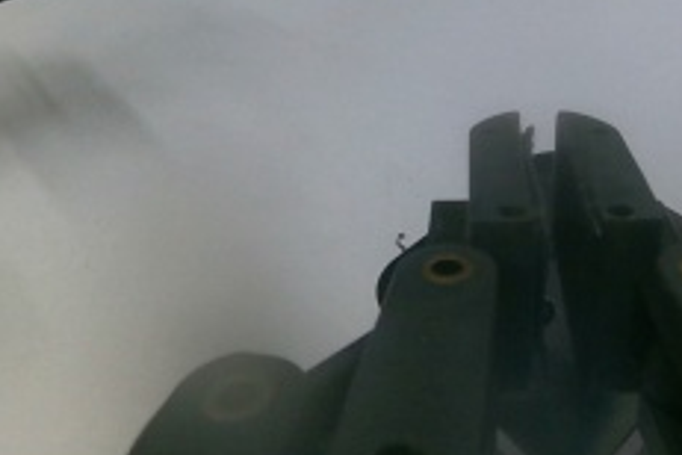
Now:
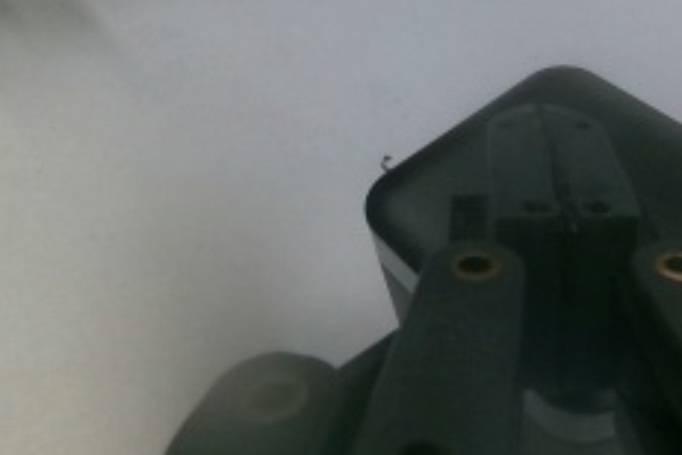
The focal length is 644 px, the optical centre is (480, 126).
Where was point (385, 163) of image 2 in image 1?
[400, 242]
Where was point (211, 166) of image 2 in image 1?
[240, 251]
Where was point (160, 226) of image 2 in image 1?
[196, 309]
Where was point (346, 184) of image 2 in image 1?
[364, 262]
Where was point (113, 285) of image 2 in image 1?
[155, 367]
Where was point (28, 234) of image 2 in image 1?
[77, 323]
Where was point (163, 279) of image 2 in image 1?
[200, 360]
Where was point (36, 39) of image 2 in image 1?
[82, 137]
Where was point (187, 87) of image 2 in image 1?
[218, 176]
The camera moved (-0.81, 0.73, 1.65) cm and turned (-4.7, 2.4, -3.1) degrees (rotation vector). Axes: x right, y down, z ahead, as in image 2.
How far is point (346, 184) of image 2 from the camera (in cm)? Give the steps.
Match in image 1: (364, 262)
Lens distortion: small
With the camera's turn undone = (364, 262) rotated by (4.7, -2.4, 3.1) degrees = (332, 201)
Disparity in y = 201 - 184 = 17 px
Pixels from centre = 201 - 126 = 75 px
Depth = (focal length * move down - pixels from centre * move ahead) / disparity = (644 * 0.73 - 75 * 1.65) / 17 = (470.12 - 123.75) / 17 = 346.37 / 17 = 20.4 cm
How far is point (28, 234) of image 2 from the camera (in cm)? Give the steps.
Match in image 1: (77, 323)
Lens distortion: small
With the camera's turn undone = (77, 323) rotated by (4.7, -2.4, 3.1) degrees = (38, 248)
Disparity in y = 248 - 234 = 14 px
Pixels from centre = 248 - 126 = 122 px
Depth = (focal length * move down - pixels from centre * move ahead) / disparity = (644 * 0.73 - 122 * 1.65) / 14 = (470.12 - 201.3) / 14 = 268.82 / 14 = 19.2 cm
